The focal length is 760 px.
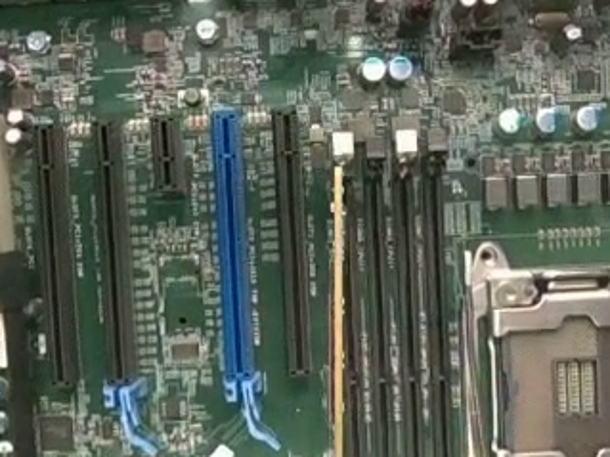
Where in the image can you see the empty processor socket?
[574,387]

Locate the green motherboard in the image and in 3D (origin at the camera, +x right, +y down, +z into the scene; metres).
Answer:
[182, 303], at (-0.043, 0.026, 0.263)

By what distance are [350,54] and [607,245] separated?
111mm

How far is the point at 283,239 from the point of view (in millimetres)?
253

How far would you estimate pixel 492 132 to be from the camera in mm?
262

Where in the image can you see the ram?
[341, 356]

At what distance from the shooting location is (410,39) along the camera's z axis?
262 mm

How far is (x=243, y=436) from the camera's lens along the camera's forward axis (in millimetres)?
263

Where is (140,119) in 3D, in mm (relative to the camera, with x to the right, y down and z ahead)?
(-57, -38, 262)

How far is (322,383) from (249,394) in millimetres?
28

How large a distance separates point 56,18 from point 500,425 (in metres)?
0.209

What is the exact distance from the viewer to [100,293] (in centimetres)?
26.1

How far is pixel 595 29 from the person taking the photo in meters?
0.262

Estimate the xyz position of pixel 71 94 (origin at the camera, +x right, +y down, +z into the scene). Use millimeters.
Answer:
(-81, -46, 262)

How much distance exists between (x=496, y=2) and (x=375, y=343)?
0.122 meters

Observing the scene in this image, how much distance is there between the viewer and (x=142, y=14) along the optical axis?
26.2cm

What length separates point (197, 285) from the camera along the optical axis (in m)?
0.263
